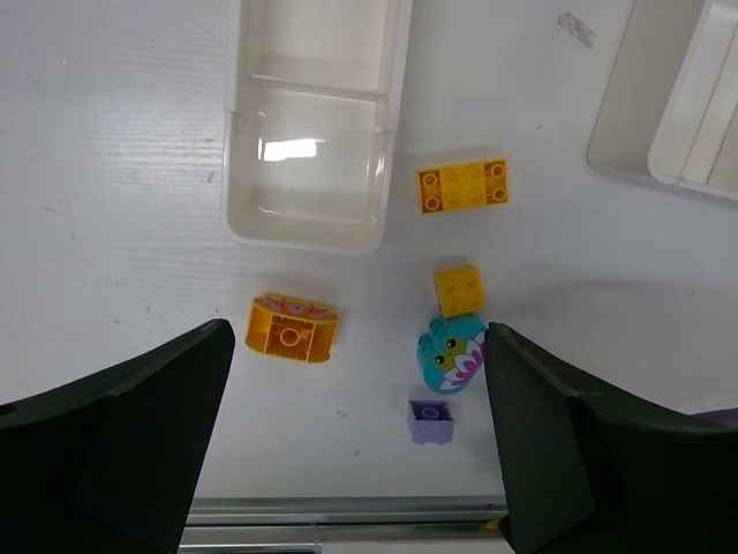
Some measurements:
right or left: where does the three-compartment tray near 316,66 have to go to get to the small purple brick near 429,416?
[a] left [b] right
[b] right
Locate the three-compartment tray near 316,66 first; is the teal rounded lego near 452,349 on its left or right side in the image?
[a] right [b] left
[a] right
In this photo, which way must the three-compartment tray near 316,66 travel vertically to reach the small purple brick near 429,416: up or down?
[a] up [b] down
[b] down
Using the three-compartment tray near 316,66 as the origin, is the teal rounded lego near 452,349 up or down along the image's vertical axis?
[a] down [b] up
[a] down
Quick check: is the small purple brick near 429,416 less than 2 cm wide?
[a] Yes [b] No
[b] No
